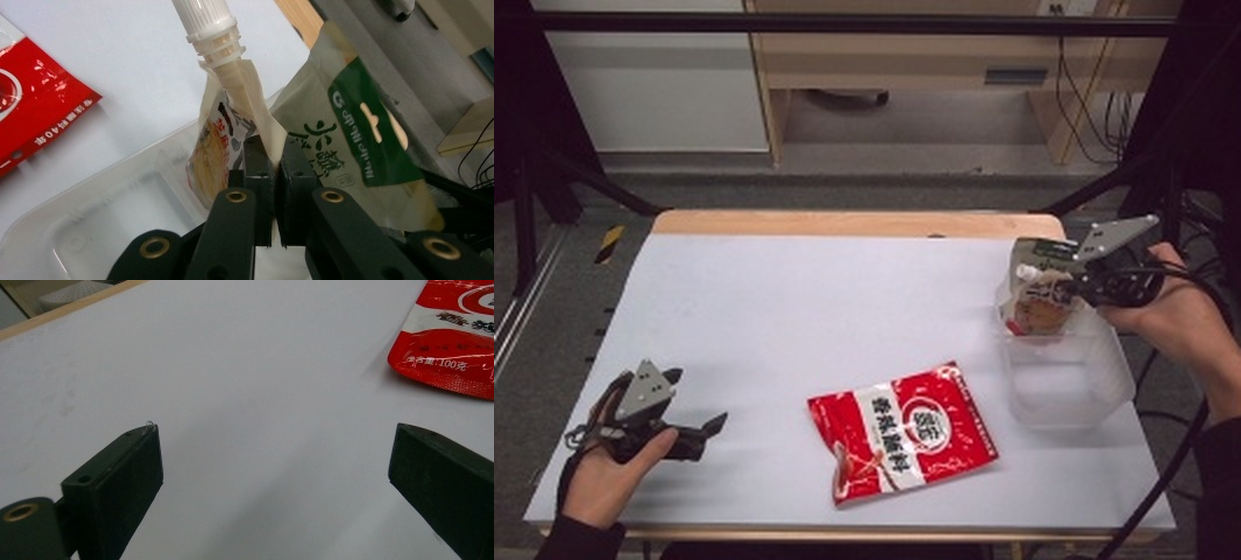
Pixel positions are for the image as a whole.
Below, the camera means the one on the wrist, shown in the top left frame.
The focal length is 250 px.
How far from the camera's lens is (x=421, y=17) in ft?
5.337

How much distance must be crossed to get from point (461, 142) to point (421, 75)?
0.456m

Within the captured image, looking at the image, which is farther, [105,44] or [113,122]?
[105,44]

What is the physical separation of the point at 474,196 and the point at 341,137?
1105 millimetres

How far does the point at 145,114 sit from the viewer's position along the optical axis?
0.257 metres

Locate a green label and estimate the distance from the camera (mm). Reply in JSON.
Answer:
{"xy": [356, 140], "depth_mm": 165}

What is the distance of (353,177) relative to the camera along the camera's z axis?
17.5 centimetres

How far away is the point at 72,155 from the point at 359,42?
146.7cm

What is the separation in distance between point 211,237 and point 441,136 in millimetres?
1667

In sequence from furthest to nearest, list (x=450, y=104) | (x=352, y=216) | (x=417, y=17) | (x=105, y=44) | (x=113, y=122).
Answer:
(x=417, y=17)
(x=450, y=104)
(x=105, y=44)
(x=113, y=122)
(x=352, y=216)

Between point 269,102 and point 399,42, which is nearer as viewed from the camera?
point 269,102

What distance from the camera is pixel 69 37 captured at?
25.5 cm

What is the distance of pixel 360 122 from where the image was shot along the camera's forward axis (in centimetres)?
15.4

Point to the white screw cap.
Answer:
[205,17]

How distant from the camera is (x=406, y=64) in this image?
142.8cm

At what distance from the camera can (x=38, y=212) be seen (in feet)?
0.667

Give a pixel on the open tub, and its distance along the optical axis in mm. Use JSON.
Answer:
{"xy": [105, 215], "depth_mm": 219}

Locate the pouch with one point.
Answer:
[218, 145]

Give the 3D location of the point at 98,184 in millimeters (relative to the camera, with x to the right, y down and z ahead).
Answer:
(-132, 40, 223)

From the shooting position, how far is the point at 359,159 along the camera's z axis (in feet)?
0.548

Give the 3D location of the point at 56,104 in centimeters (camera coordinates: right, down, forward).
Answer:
(-17.0, -3.2, 22.5)
